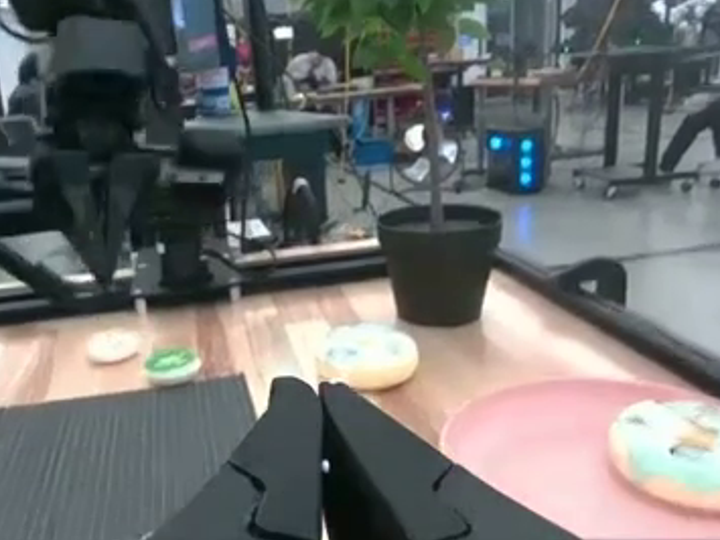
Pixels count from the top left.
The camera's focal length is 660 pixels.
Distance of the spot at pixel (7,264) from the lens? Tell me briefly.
The spot at pixel (7,264) sits 668 mm from the camera.
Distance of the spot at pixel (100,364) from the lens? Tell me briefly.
The spot at pixel (100,364) sits 576 mm from the camera.
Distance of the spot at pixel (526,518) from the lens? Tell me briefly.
The spot at pixel (526,518) sits 66 mm from the camera.
